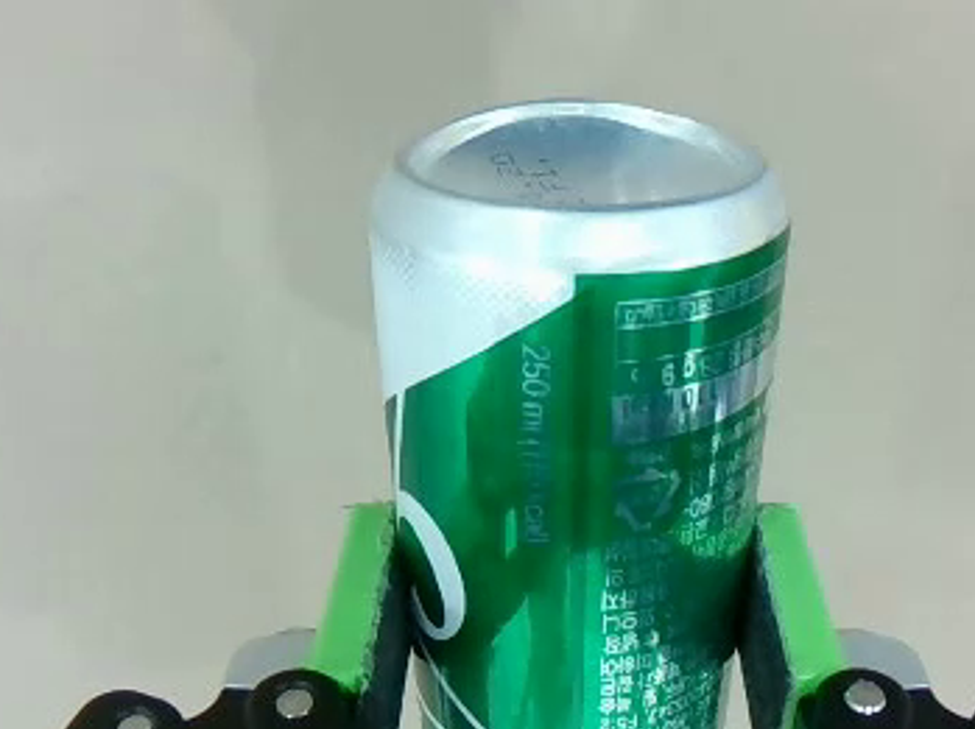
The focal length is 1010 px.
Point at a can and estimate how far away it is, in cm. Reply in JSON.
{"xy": [574, 252], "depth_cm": 10.2}
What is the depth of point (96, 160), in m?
0.227
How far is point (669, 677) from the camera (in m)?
0.123
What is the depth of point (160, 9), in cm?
21.7
